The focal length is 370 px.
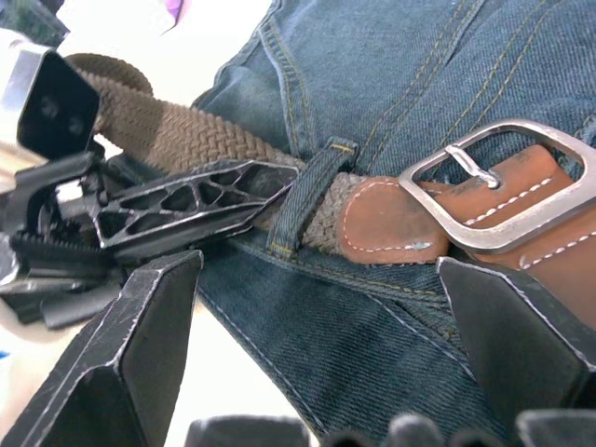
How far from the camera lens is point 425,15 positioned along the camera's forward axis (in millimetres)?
183

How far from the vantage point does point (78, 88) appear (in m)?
0.149

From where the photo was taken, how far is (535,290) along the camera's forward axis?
74mm

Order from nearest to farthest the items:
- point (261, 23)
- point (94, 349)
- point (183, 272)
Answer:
1. point (94, 349)
2. point (183, 272)
3. point (261, 23)

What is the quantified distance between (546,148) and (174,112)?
0.151 metres

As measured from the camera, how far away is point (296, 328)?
0.137 metres

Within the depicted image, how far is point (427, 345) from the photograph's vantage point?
0.113 m

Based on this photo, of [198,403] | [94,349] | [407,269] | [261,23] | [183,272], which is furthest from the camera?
[261,23]

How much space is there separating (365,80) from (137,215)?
12.7 cm

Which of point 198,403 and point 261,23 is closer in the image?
point 198,403

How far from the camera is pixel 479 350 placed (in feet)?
0.289

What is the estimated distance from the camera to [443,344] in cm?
11.1

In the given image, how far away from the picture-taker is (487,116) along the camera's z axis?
0.141 m

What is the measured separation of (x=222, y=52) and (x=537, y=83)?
225 millimetres

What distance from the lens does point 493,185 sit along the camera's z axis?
11.2 cm

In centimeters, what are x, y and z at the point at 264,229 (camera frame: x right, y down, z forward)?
(-1.5, 0.2, 15.5)

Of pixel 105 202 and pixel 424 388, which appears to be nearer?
pixel 424 388

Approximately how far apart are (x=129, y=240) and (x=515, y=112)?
0.149m

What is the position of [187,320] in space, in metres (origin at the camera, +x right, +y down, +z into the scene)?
(-0.029, 0.025, 0.095)

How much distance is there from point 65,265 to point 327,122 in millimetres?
129

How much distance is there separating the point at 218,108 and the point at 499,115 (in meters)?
0.160

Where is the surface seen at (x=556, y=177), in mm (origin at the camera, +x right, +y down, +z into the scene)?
(75, -14, 105)

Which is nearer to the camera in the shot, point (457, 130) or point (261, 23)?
point (457, 130)
